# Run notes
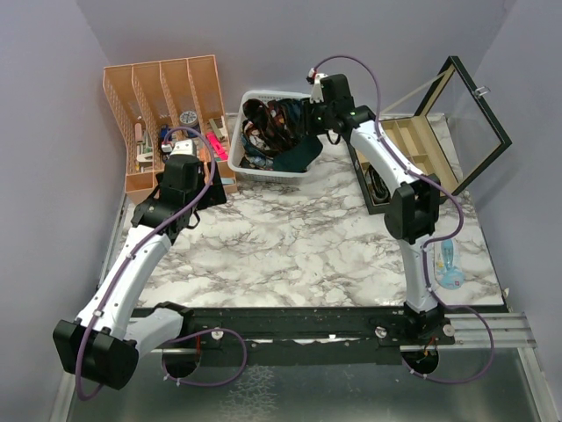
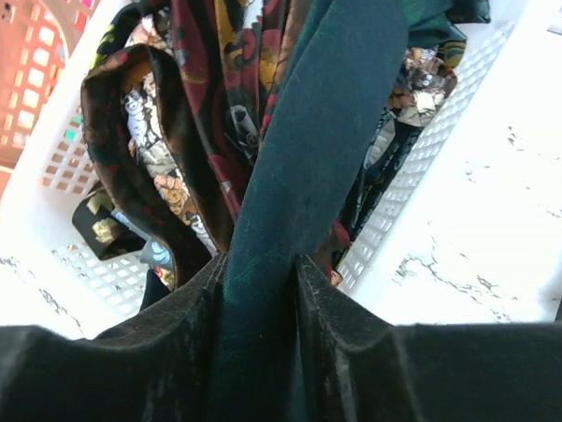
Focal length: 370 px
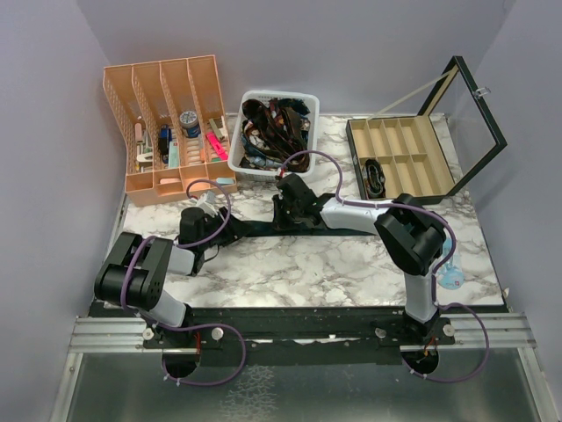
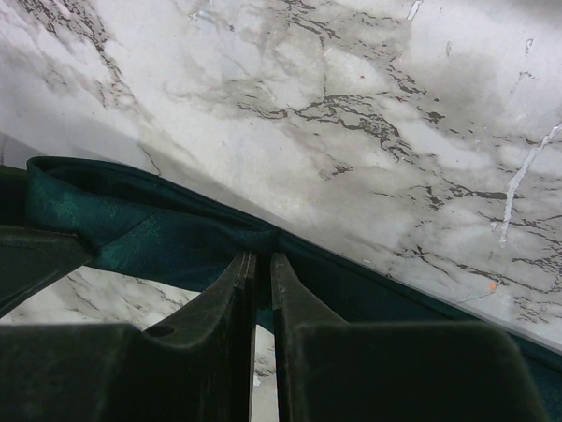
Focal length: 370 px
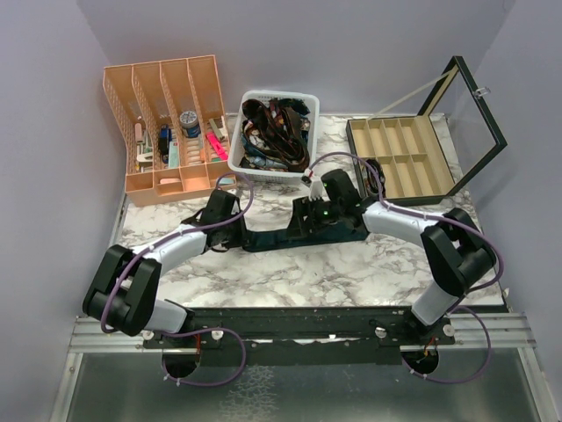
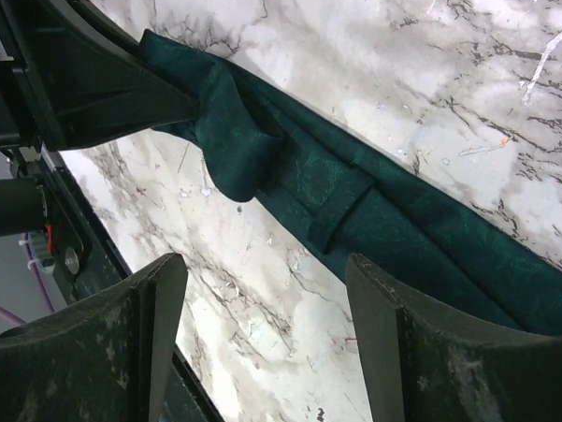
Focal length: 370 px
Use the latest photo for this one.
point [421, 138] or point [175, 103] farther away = point [175, 103]
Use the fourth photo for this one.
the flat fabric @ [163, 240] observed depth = 5.7 in
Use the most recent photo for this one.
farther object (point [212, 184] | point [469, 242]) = point [212, 184]
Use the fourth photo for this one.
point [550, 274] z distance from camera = 4.7 in
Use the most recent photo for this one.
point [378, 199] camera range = 6.9 in
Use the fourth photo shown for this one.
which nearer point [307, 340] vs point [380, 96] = point [307, 340]
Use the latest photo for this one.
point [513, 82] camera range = 5.6 in
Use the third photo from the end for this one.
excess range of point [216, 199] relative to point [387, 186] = 1.1 in
